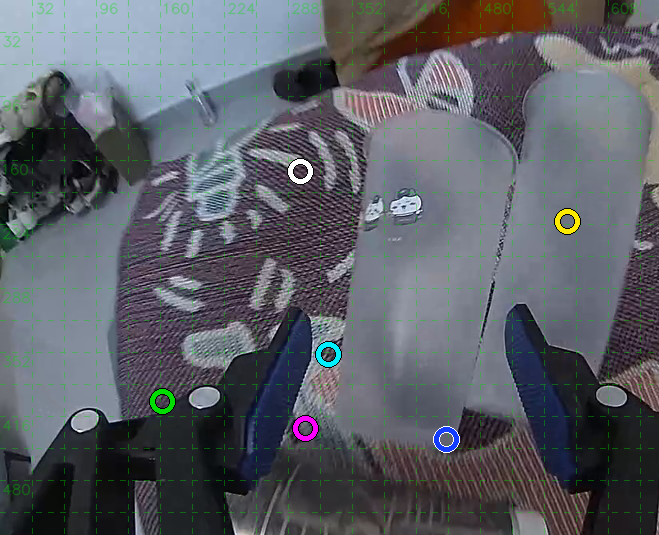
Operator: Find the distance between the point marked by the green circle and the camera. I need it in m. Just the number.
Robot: 0.235
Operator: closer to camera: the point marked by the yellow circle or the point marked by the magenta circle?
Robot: point marked by the yellow circle
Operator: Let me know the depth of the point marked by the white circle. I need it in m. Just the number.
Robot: 0.273
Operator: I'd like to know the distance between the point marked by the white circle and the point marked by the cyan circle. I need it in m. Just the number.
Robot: 0.117
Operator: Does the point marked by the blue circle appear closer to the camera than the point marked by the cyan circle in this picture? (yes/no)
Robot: yes
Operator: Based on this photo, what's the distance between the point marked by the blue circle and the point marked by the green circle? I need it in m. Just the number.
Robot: 0.162
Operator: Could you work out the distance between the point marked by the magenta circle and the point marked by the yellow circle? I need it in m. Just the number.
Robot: 0.172
